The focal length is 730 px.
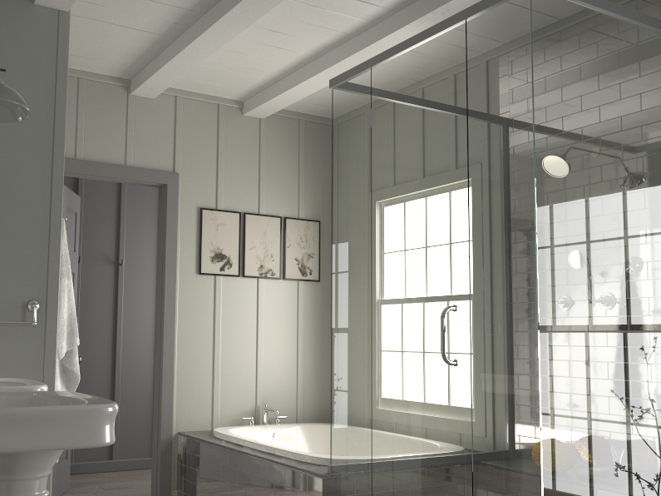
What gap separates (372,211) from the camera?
331 cm

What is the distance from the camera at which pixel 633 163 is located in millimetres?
2910

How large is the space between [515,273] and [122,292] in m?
4.08

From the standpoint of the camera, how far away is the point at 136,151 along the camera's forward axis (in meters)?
4.79

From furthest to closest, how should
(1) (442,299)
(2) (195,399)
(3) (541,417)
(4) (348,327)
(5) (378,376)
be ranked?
1. (2) (195,399)
2. (4) (348,327)
3. (5) (378,376)
4. (1) (442,299)
5. (3) (541,417)

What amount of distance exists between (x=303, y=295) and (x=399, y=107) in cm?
245

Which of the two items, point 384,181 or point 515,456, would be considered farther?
point 384,181

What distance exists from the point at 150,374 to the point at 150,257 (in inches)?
39.0

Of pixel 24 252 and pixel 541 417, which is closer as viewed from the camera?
pixel 541 417

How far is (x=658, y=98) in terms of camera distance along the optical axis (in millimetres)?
3047

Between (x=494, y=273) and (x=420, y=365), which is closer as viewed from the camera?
(x=494, y=273)

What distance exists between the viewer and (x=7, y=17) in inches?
134

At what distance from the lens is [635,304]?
9.30 feet

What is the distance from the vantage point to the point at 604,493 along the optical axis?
263 cm

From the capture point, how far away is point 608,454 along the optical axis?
2.66m

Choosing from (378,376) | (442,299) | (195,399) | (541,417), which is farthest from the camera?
(195,399)

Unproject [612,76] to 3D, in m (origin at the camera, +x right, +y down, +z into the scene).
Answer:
(1.05, -0.64, 2.89)

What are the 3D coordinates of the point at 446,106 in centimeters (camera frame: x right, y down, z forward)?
(45, -55, 297)

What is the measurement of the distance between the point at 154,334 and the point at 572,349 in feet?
13.7

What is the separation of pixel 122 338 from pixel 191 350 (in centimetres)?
131

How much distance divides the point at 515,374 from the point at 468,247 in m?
0.50

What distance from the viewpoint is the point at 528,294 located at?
2572 mm

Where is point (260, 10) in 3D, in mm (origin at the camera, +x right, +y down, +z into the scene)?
(-343, -1165, 3622)
